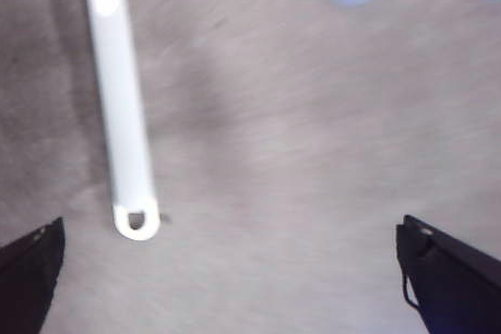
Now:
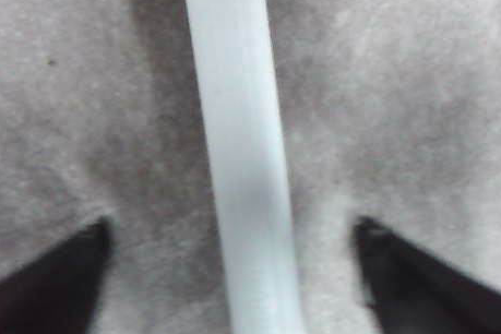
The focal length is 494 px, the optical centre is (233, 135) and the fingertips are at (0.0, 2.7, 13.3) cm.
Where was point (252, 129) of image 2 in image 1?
[126, 92]
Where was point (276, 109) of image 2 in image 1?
[135, 85]
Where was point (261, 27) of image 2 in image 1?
[128, 48]
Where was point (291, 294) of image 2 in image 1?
[146, 170]
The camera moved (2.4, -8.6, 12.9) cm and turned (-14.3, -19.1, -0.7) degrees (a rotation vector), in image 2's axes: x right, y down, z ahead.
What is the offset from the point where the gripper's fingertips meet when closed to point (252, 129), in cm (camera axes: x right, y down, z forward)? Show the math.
In image 1: (126, 92)
Lens distortion: small
With the camera's turn undone = (126, 92) rotated by (14.3, 19.1, 0.7) degrees = (294, -37)
Parallax in y = -37 − 129 = -166 px
Pixels from centre = -37 − 135 = -172 px
Depth = (focal length × move down − pixels from centre × move ahead) ÷ parallax = (494 × (-8.6) − (-172) × 12.9) ÷ (-166) = (-4248.4 − (-2218.8)) ÷ (-166) = -2029.6 ÷ (-166) = 12.2 cm
Right of the camera = (x − centre x) × depth ÷ focal length = (252 − 233) × 12.2 ÷ 494 = 0.5 cm
Down from the camera = (y − centre y) × depth ÷ focal length = (129 − 135) × 12.2 ÷ 494 = -0.1 cm
From the fingertips = (right, down, depth) − fingertips = (0.5, -0.1, 12.2) − (0.0, 2.7, 13.3) = (0.5, -2.8, -1.1) cm
If I closed now, would that point be between the fingertips? no
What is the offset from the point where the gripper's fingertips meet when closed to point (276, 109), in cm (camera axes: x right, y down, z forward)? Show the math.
In image 1: (135, 85)
Lens distortion: small
With the camera's turn undone = (135, 85) rotated by (14.3, 19.1, 0.7) degrees = (303, -46)
Parallax in y = -46 − 109 = -155 px
Pixels from centre = -46 − 135 = -181 px
Depth = (focal length × move down − pixels from centre × move ahead) ÷ parallax = (494 × (-8.6) − (-181) × 12.9) ÷ (-155) = (-4248.4 − (-2334.9)) ÷ (-155) = -1913.5 ÷ (-155) = 12.3 cm
Right of the camera = (x − centre x) × depth ÷ focal length = (276 − 233) × 12.3 ÷ 494 = 1.1 cm
Down from the camera = (y − centre y) × depth ÷ focal length = (109 − 135) × 12.3 ÷ 494 = -0.6 cm
From the fingertips = (right, down, depth) − fingertips = (1.1, -0.6, 12.3) − (0.0, 2.7, 13.3) = (1.1, -3.3, -1.0) cm
If I closed now, would that point be between the fingertips? no
